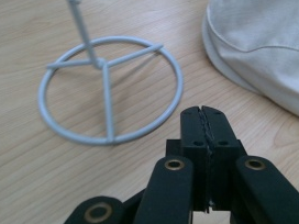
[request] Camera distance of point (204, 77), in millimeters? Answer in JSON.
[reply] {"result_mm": 236}
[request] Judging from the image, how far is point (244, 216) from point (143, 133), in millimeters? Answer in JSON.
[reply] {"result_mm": 137}
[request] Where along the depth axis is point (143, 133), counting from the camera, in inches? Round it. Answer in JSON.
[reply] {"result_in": 8}
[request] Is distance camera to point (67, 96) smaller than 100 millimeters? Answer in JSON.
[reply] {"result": false}
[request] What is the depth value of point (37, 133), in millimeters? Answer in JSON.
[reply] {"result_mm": 213}
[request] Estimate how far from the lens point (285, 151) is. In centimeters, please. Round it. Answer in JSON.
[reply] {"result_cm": 18}
